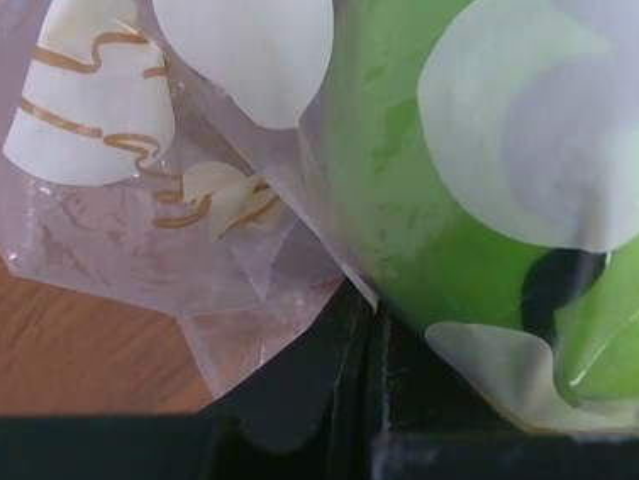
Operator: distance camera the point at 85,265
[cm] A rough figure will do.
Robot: Depth: 16 centimeters.
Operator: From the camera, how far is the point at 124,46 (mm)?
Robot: Around 115 millimeters.
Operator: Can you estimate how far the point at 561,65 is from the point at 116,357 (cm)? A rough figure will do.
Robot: roughly 14 centimeters
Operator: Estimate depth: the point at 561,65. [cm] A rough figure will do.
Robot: Somewhere near 7 centimeters.
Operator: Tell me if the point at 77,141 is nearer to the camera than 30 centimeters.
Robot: yes
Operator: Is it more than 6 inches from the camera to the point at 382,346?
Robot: no
